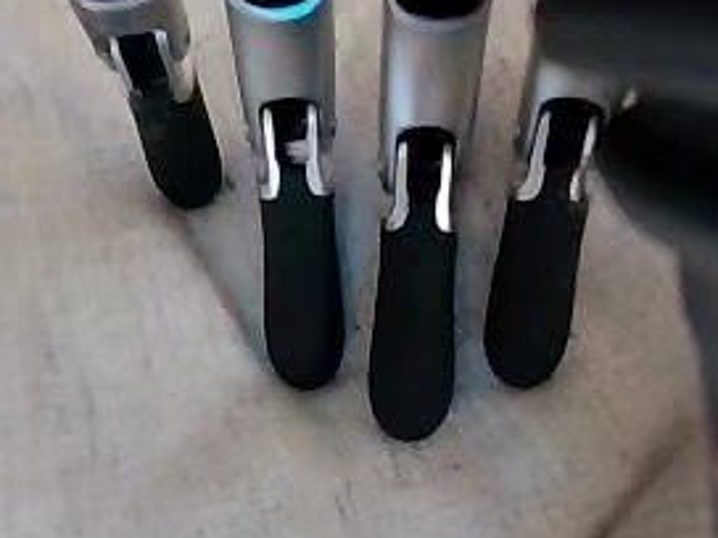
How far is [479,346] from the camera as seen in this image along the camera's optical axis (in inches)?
5.83

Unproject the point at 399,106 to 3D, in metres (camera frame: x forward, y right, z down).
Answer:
(0.135, 0.006, -0.025)

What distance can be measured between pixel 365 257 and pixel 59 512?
0.070 m

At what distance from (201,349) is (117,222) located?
0.031 metres

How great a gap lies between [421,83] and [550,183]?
1.02 inches

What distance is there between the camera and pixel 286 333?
14.0 centimetres

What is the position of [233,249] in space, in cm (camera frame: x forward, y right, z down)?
(15.5, -2.4, -0.3)

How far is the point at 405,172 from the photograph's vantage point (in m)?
0.138

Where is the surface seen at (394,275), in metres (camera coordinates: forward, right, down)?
(0.138, 0.006, 0.001)

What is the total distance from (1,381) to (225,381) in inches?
1.60

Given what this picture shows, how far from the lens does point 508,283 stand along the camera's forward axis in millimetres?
140

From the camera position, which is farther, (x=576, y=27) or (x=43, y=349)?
(x=43, y=349)

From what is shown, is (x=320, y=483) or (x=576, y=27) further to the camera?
(x=320, y=483)

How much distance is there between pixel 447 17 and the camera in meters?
0.124

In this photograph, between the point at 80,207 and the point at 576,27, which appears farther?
the point at 80,207

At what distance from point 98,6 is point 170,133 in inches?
1.08

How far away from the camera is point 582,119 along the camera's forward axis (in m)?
0.133

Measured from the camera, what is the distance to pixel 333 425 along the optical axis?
14.0 cm

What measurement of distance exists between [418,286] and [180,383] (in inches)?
1.78

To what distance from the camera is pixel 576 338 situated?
0.151 m

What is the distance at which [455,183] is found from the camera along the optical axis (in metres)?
0.141
